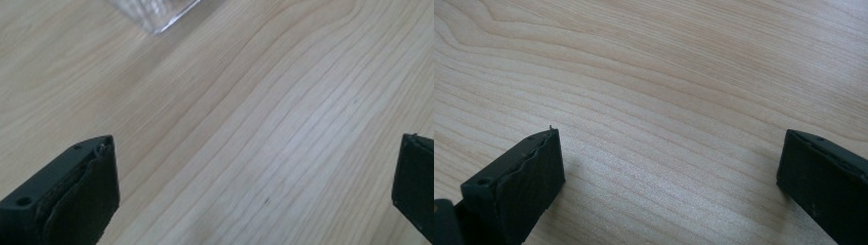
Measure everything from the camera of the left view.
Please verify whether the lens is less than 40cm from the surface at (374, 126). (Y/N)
Y

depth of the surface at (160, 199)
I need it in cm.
Approx. 15.6cm

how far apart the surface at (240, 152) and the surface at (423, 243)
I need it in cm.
Approx. 9.0cm

